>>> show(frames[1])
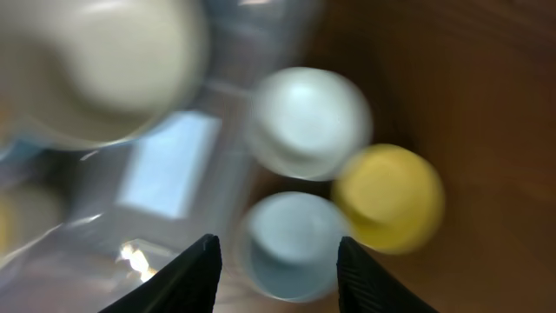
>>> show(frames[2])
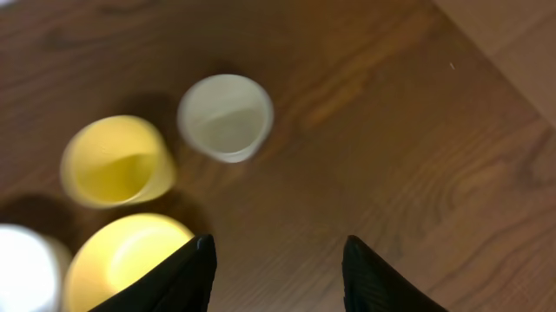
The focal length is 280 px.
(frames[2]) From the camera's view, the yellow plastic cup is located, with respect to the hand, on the left.
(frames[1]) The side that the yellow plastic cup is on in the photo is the right.
